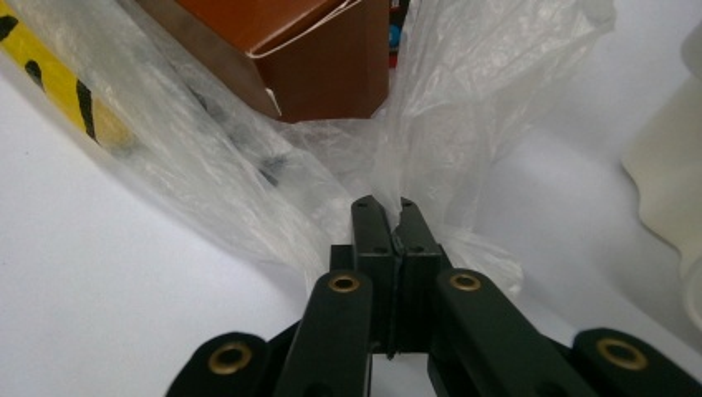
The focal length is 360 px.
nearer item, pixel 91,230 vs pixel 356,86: Pixel 356,86
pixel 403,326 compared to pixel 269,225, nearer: Pixel 403,326
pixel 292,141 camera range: 4.2 inches
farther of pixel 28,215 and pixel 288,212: Pixel 28,215
